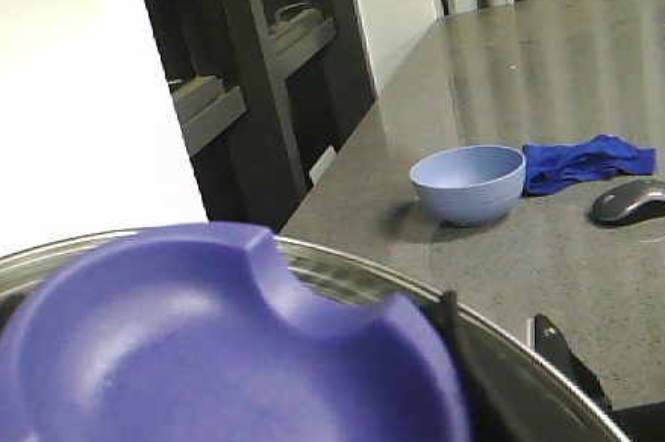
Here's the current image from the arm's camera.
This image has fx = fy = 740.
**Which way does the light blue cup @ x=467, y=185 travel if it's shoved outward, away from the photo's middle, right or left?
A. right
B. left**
A

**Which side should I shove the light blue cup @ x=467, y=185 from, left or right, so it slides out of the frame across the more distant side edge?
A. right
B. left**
A

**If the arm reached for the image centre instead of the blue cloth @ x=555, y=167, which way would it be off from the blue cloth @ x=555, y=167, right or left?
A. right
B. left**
B

